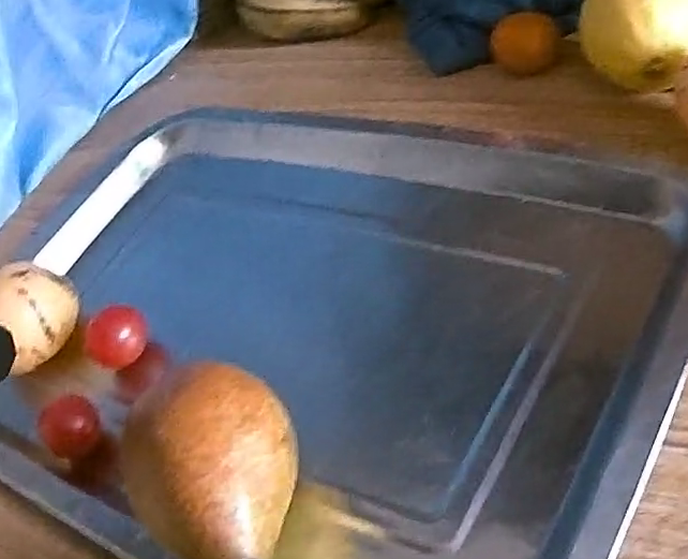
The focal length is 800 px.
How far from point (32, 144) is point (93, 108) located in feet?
0.15

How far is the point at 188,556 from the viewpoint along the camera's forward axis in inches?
7.93

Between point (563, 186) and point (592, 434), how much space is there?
10.9 cm

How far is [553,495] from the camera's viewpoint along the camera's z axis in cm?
21.2

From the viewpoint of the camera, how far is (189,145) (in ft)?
1.35

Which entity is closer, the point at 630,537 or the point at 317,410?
the point at 630,537

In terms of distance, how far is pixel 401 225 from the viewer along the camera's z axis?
315 millimetres

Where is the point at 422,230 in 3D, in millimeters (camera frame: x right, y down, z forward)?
(30, -19, 310)

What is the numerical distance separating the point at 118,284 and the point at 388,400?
158mm

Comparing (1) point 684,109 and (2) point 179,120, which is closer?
(1) point 684,109

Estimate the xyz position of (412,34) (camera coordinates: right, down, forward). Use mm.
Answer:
(32, -130, 413)

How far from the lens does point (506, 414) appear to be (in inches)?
9.36

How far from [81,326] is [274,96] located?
167 millimetres

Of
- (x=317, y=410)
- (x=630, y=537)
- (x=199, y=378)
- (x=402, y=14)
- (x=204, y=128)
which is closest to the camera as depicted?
(x=630, y=537)

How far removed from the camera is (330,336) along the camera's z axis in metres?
0.29

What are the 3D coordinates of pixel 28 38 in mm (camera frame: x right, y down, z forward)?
(-198, -148, 448)

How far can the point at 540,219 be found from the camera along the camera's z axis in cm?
29.2

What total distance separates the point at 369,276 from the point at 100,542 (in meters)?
0.14

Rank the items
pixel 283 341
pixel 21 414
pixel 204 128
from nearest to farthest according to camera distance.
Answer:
pixel 283 341 → pixel 21 414 → pixel 204 128

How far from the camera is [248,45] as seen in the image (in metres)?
0.49

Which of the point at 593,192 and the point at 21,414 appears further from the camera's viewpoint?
the point at 21,414

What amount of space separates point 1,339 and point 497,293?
164mm

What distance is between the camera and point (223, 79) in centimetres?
46.8
